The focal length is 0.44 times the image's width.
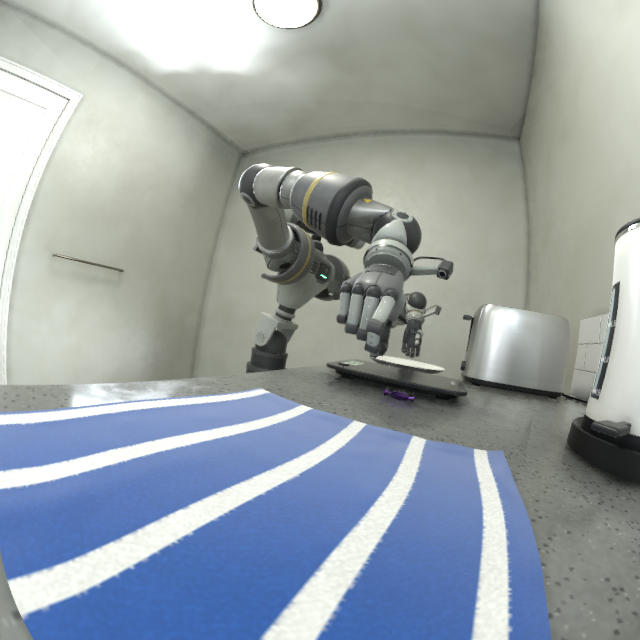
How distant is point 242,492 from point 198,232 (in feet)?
7.761

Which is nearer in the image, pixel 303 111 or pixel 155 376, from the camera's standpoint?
pixel 303 111

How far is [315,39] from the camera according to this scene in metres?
0.971

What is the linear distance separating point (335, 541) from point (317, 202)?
398 mm

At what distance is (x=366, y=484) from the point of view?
0.392 ft

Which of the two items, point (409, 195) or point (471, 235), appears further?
point (409, 195)

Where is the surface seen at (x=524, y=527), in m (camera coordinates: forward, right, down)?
(0.076, 0.090, 0.091)

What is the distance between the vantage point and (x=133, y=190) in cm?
148.0

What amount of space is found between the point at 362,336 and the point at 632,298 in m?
0.266

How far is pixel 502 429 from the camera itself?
0.233 metres

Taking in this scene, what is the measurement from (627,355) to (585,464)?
0.095 metres

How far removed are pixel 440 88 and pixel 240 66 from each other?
4.047 ft

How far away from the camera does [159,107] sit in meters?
1.413

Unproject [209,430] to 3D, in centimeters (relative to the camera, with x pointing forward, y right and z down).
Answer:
(14.8, -6.5, 6.5)

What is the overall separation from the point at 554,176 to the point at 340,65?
1294mm

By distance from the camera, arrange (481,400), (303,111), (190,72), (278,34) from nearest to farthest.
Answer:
1. (481,400)
2. (278,34)
3. (190,72)
4. (303,111)

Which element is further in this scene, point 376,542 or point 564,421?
point 564,421

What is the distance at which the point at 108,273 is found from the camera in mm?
1458

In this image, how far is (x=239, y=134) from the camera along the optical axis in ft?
6.573

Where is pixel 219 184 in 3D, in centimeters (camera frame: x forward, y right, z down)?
(217.5, -88.8, -119.8)

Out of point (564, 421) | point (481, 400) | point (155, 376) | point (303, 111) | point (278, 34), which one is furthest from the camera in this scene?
point (155, 376)

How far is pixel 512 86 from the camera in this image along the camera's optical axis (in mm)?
911

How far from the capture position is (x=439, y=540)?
0.251ft
